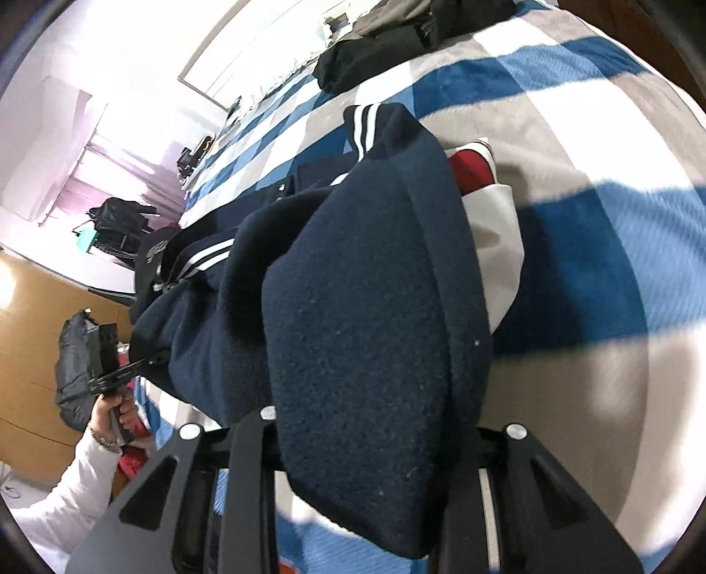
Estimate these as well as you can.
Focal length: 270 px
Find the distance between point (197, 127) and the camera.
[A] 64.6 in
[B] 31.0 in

[A] 64.6 in

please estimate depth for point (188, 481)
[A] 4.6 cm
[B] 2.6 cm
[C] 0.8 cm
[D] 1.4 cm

[A] 4.6 cm

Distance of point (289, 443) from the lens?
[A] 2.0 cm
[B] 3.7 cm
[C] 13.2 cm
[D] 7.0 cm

[D] 7.0 cm

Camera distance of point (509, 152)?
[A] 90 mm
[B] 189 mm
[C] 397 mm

[B] 189 mm

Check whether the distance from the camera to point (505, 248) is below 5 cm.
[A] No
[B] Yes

[A] No

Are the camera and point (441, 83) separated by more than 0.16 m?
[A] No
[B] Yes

[B] Yes

